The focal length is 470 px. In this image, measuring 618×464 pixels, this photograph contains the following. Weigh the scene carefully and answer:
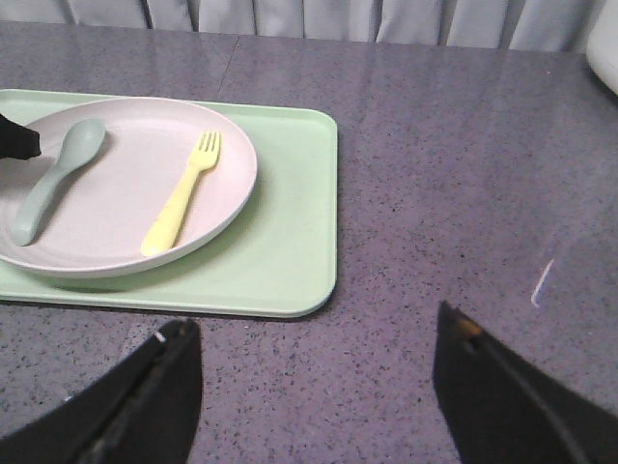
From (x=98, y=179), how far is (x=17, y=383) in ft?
0.619

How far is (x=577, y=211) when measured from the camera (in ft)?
1.372

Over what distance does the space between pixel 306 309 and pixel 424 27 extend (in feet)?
1.635

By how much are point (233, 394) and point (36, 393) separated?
11.3 centimetres

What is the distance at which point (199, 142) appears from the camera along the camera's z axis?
18.14 inches

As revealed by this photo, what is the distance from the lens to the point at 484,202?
1.384 ft

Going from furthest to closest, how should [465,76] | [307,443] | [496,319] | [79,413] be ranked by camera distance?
[465,76], [496,319], [307,443], [79,413]

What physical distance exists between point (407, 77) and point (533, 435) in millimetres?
571

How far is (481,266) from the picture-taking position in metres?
0.365

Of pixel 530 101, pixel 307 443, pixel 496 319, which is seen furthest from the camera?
pixel 530 101

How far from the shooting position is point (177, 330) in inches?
4.12

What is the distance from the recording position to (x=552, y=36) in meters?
0.662

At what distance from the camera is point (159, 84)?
55.3 cm

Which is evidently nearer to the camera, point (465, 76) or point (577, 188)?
point (577, 188)

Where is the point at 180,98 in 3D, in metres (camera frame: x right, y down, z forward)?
(-0.140, -0.137, 0.533)

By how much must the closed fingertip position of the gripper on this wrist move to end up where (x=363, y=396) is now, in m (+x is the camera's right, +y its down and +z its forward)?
(0.031, 0.073, 0.168)

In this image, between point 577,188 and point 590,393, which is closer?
point 590,393

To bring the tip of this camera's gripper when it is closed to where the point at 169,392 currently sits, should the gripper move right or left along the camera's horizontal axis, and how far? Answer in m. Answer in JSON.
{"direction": "left", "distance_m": 0.030}

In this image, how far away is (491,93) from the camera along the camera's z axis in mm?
572

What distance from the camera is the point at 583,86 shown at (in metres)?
0.594

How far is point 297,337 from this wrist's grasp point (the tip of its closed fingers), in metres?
0.201

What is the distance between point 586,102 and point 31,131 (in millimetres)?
583

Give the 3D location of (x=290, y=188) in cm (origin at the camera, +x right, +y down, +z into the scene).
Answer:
(-1.4, -2.8, 42.0)

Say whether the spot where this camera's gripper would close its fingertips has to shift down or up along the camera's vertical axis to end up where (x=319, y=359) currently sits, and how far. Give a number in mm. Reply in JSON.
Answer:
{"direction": "down", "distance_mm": 56}

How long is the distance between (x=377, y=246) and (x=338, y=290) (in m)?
0.057

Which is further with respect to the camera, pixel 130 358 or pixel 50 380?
pixel 50 380

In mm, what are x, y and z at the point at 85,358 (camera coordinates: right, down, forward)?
(-136, 85, 296)
